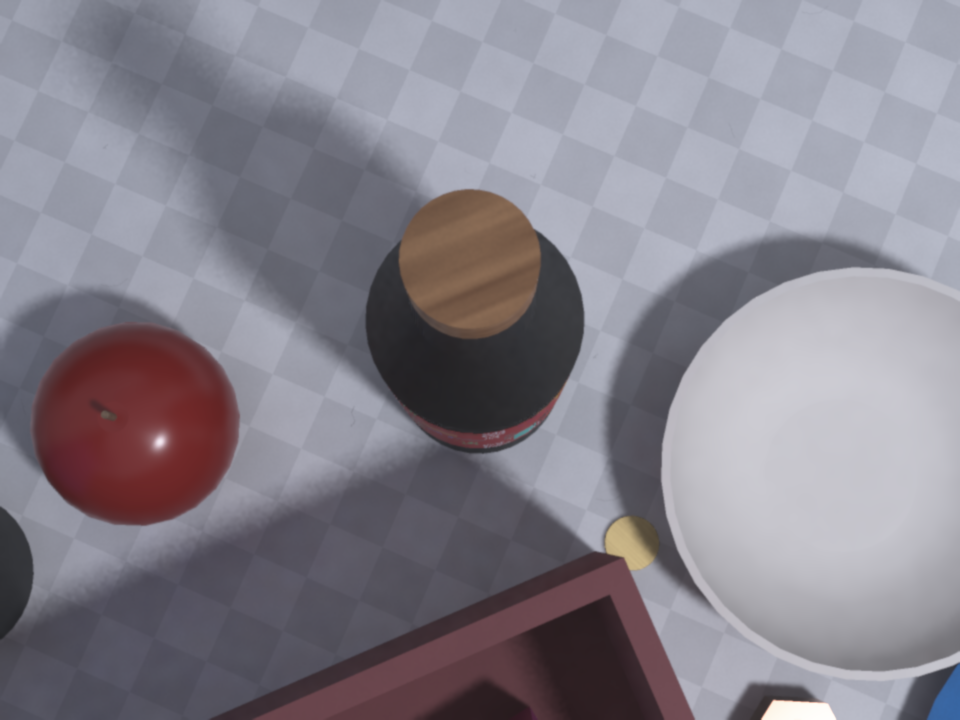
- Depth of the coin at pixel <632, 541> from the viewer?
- 538 mm.
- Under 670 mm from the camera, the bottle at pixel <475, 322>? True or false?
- True.
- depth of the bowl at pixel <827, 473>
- 538 mm.
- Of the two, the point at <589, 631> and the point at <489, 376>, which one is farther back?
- The point at <589, 631>.
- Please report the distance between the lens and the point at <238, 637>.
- 538 mm.
